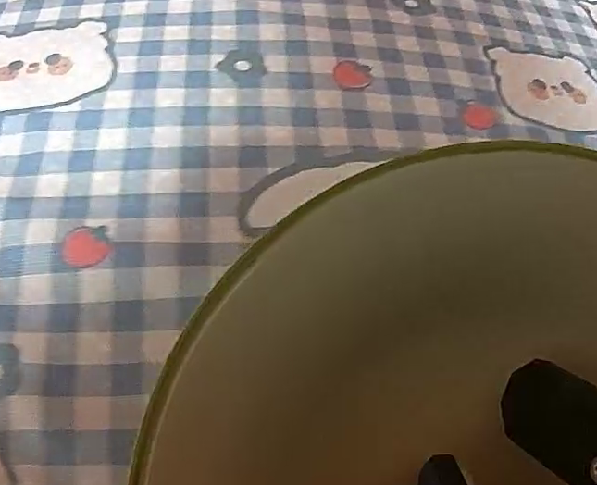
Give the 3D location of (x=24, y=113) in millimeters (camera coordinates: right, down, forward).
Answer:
(-154, -77, 291)

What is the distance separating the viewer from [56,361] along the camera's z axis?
226 mm

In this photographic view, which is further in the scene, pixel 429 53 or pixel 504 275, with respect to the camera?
pixel 429 53

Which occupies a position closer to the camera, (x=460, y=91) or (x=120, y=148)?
(x=120, y=148)

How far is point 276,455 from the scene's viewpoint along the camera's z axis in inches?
3.78

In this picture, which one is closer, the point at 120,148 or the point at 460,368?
the point at 460,368

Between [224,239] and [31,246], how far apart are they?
94 mm

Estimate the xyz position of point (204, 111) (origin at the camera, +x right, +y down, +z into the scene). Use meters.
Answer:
(-0.051, -0.072, 0.305)

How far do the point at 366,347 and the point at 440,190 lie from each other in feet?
0.110

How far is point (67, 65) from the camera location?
31.3 centimetres

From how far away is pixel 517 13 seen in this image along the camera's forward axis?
404 millimetres

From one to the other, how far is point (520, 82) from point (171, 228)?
0.252 meters

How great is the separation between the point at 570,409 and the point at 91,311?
203mm

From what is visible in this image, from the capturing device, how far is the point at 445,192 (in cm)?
10.2

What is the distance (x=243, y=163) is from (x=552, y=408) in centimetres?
21.7

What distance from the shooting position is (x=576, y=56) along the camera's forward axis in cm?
38.9

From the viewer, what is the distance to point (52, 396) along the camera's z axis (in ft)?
0.717

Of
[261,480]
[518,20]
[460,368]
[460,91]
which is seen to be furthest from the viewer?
[518,20]

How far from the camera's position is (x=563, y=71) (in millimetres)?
375

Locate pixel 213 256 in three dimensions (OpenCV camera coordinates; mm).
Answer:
(-39, 6, 261)

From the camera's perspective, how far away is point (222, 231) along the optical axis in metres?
0.268

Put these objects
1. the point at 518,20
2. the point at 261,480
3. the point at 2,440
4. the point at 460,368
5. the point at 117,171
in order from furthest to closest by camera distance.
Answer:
the point at 518,20
the point at 117,171
the point at 2,440
the point at 460,368
the point at 261,480

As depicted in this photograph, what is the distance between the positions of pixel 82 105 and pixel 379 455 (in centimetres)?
26.2
